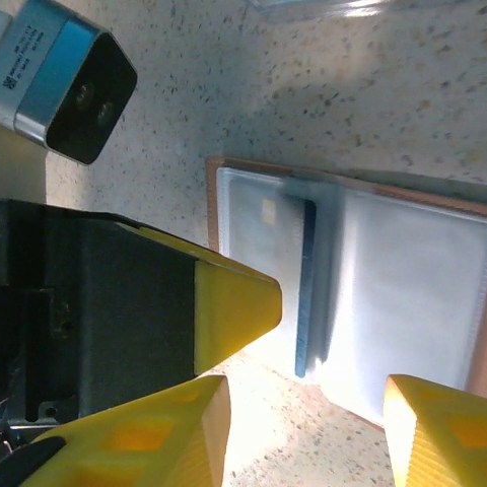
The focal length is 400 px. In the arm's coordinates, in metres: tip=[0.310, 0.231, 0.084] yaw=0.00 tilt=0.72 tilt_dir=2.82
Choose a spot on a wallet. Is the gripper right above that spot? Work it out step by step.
Wallet: at (421, 294)
Spot straight below the gripper: (420, 311)
Error right in the picture ≈ 0.000 m
Error up in the picture ≈ 0.007 m
Picture right, in the arm's axes = (cos(yaw), sin(yaw)) = (cos(0.00), sin(0.00)) = (1.000, 0.000)
Picture up, in the arm's axes = (-sin(yaw), cos(yaw)) = (0.000, 1.000)
Move = error right × picture right + error up × picture up = 0.000 × (1.000, 0.000) + 0.007 × (0.000, 1.000) = (0.000, 0.007) m
New position = tip + move = (0.310, 0.231) + (0.000, 0.007) = (0.310, 0.238) m
Length of the move = √(0.000² + 0.007²) = 0.007 m
Lined up (within 0.02 m)? 0.007 < 0.02, so yes
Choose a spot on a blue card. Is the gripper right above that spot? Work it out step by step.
Blue card: at (305, 284)
Spot straight below the gripper: (420, 311)
Error right in the picture ≈ -0.051 m
Error up in the picture ≈ 0.000 m
Picture right, in the arm's axes = (cos(yaw), sin(yaw)) = (cos(0.00), sin(0.00)) = (1.000, 0.000)
Picture up, in the arm's axes = (-sin(yaw), cos(yaw)) = (0.000, 1.000)
Move = error right × picture right + error up × picture up = -0.051 × (1.000, 0.000) + 0.000 × (0.000, 1.000) = (-0.051, 0.000) m
New position = tip + move = (0.310, 0.231) + (-0.051, 0.000) = (0.259, 0.231) m
Length of the move = √((-0.051)² + 0.000²) = 0.051 m
Lined up (within 0.02 m)? 0.051 ≥ 0.02, so no
